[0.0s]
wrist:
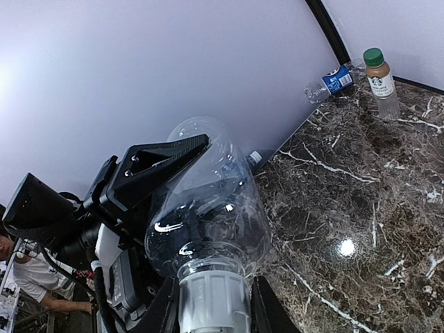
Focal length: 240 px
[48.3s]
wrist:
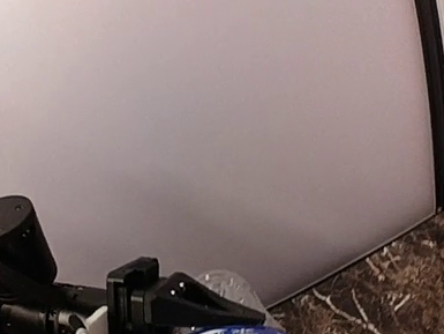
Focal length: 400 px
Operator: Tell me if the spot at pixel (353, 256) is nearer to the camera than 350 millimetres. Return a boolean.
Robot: False
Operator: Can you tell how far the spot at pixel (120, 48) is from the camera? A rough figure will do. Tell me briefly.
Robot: 496 millimetres, roughly.
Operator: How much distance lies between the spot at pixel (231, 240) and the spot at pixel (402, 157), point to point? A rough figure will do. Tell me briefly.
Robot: Estimated: 368 millimetres.
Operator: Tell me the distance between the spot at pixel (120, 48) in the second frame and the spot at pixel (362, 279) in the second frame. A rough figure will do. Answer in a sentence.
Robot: I get 536 millimetres.
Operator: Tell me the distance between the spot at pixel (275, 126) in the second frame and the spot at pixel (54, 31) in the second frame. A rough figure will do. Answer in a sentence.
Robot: It's about 350 millimetres.
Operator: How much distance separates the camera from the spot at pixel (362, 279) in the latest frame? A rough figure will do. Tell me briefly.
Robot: Estimated at 640 millimetres.
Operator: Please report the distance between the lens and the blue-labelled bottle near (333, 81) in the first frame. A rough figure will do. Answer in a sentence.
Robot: That's 566 millimetres.
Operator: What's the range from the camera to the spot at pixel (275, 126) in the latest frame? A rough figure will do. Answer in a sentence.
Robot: It's 604 millimetres away.
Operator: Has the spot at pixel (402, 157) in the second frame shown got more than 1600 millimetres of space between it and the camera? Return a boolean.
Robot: False
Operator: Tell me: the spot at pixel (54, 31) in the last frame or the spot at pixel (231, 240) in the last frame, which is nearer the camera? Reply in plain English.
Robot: The spot at pixel (54, 31) in the last frame, it seems.
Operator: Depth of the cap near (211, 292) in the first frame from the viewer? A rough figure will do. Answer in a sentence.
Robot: The cap near (211, 292) in the first frame sits about 78 millimetres away.
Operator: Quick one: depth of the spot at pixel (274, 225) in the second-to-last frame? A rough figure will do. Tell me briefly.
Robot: Roughly 501 millimetres from the viewpoint.
